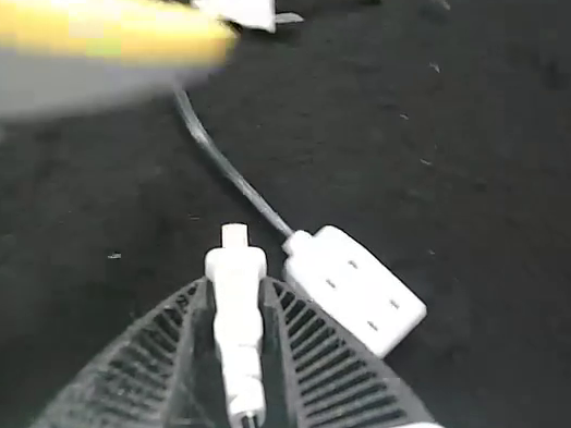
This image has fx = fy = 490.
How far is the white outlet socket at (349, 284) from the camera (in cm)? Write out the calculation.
Physical size ≈ 5.7 cm
Opposite edges: (291, 236), (408, 332)
Size in the image = √((408 - 291)² + (332 - 236)²) = 151 px
Depth = focal length × physical size / size in the image = 490 × 5.7 / 151 = 18.5 cm
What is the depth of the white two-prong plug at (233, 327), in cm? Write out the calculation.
Physical size ≈ 1.2 cm
Opposite edges: (214, 327), (263, 327)
Size in the image = 263 - 214 = 49 px
Depth = focal length × physical size / size in the image = 490 × 1.2 / 49 = 12.0 cm
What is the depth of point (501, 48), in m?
0.266
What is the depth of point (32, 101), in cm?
10.3
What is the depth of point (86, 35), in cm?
9.4
